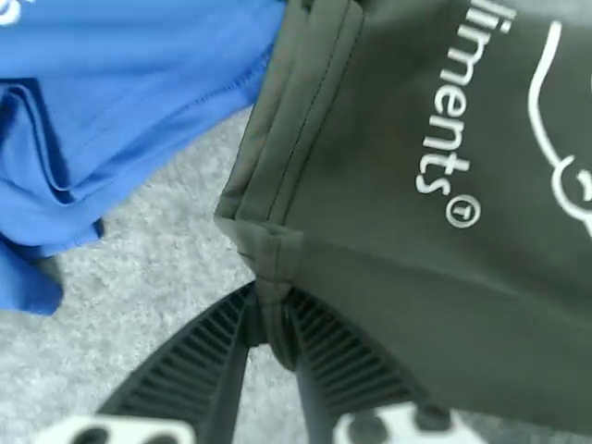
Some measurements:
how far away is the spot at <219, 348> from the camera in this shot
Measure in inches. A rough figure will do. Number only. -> 4
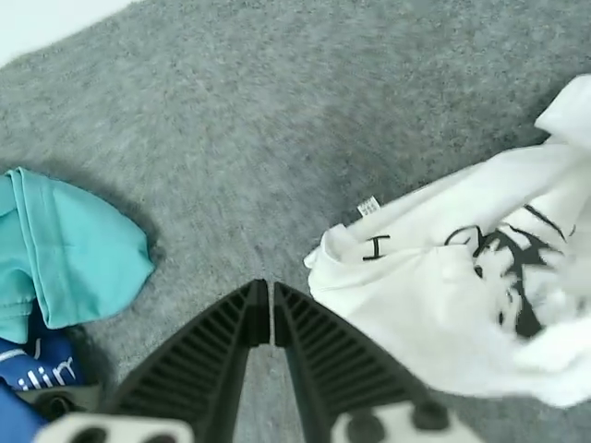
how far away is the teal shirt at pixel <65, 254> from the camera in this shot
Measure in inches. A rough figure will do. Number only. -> 11
